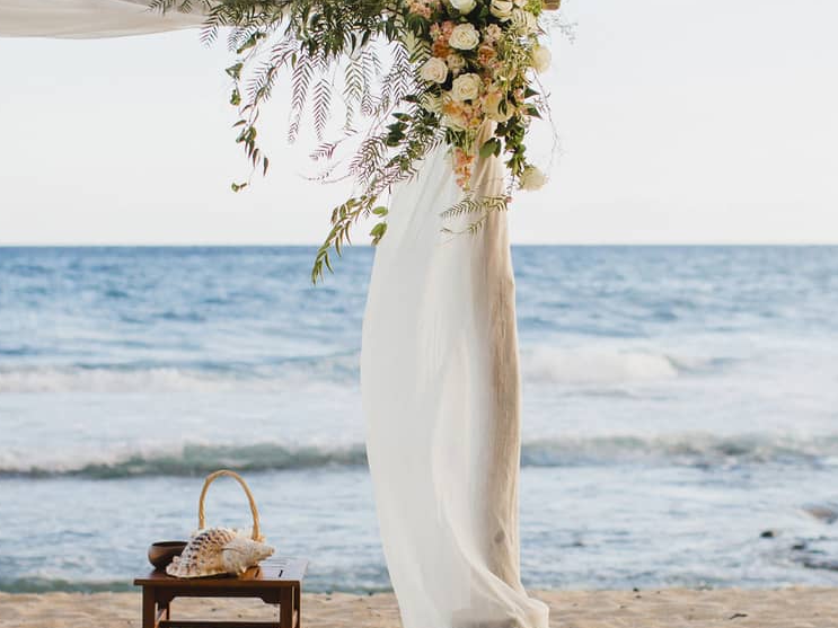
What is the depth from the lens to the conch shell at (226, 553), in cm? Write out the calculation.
Edges: (173, 557), (275, 552)
Real size parallel to the image plane ~ 30.4 cm
Size in pixels = sqrt((275 - 173)**2 + (557 - 552)**2) = 102 px
Focal length ~ 1270 px
Depth = focal length * real size / size in pixels = 1270 * 30.4 / 102 = 378.5 cm
